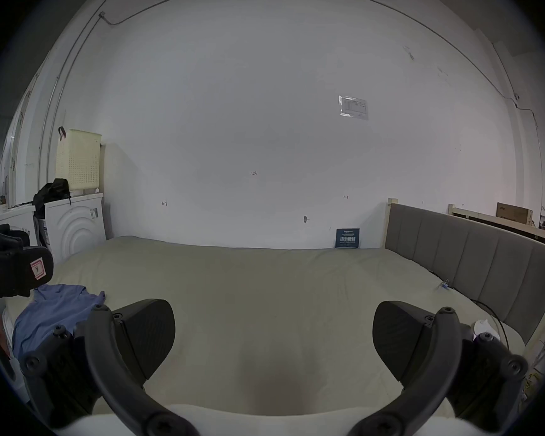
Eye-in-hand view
### Is the spot at pixel (119, 220) in front of the spot at pixel (162, 277), as seen from the camera? Yes or no?
no

